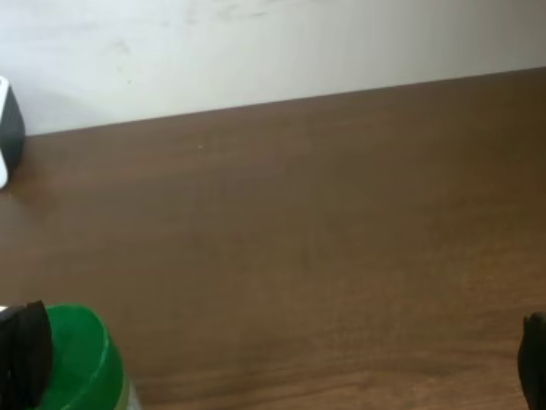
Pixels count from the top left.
Prompt: Is the green-lidded jar at <89, 401> within a radius of 6 centimeters around the gripper fingertips? Reply YES or NO.
Response: NO.

